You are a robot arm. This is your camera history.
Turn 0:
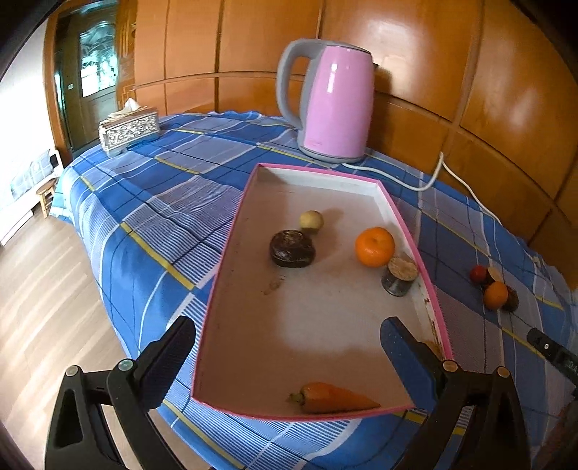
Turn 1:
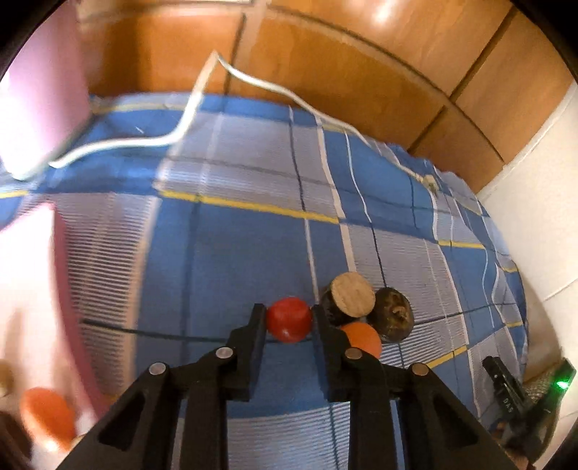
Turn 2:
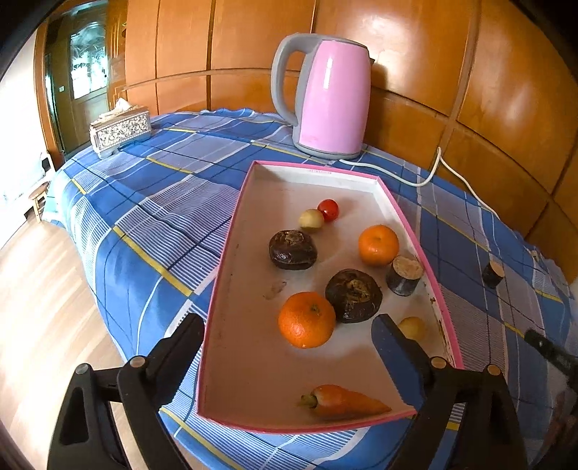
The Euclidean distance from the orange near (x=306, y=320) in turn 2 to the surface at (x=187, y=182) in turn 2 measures 28.2 cm.
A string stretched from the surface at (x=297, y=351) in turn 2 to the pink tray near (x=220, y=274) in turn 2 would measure 8.2 cm.
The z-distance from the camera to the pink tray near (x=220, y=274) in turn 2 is 16.4 cm.
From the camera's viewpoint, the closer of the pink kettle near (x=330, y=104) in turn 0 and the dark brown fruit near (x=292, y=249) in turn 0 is the dark brown fruit.
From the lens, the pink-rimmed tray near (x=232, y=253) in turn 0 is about 20.3 cm away.
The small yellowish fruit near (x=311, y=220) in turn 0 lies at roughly 23.7 cm from the camera.
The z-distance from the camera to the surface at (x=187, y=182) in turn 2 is 30.7 cm.
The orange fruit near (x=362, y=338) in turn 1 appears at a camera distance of 12.6 cm.
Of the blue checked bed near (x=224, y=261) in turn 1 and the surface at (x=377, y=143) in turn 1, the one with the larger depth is the surface at (x=377, y=143) in turn 1.
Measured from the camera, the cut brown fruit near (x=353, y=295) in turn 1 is 15.1 cm away.
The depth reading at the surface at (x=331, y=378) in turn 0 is 14.5 cm.
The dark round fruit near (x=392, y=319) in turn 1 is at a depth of 15.5 cm.
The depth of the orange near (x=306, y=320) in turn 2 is 13.5 cm.
